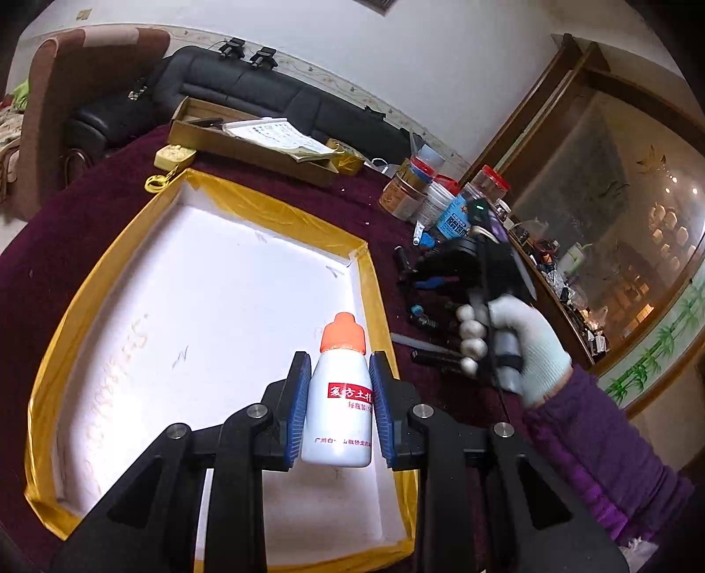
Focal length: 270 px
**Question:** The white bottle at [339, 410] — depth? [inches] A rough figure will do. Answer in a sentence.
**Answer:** The white bottle at [339, 410] is at a depth of 4 inches.

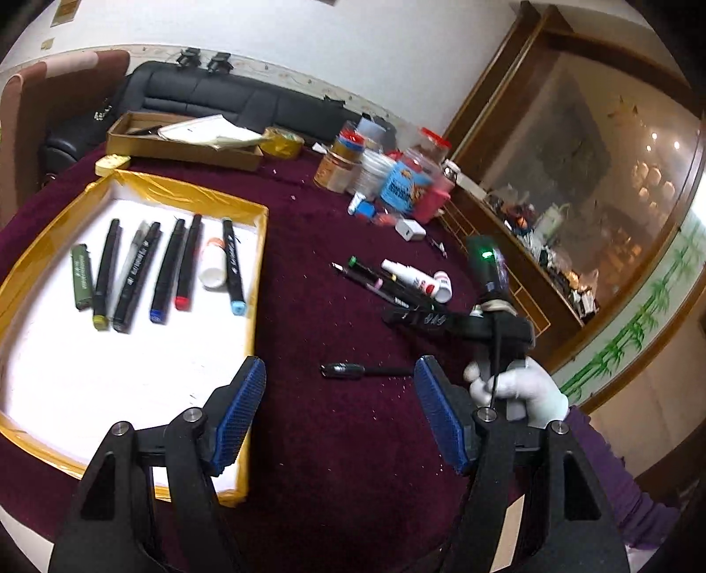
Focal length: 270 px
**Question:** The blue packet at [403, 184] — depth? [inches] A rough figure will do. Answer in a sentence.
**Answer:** The blue packet at [403, 184] is at a depth of 23 inches.

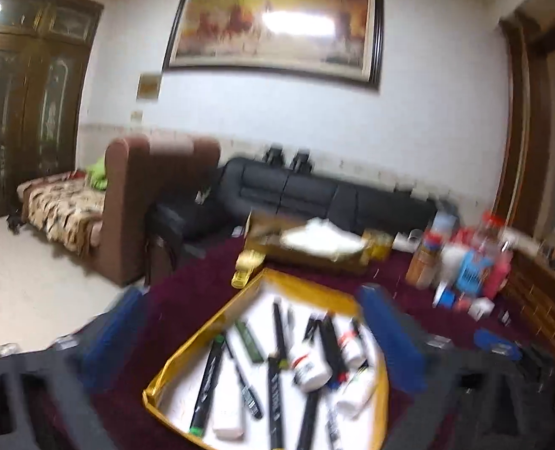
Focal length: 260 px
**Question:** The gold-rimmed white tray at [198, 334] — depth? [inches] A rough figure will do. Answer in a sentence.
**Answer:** The gold-rimmed white tray at [198, 334] is at a depth of 10 inches.

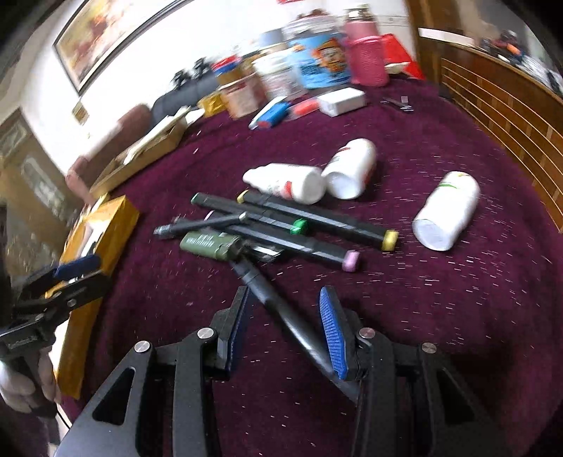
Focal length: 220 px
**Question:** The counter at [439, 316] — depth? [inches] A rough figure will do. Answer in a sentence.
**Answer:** The counter at [439, 316] is at a depth of 4 inches.

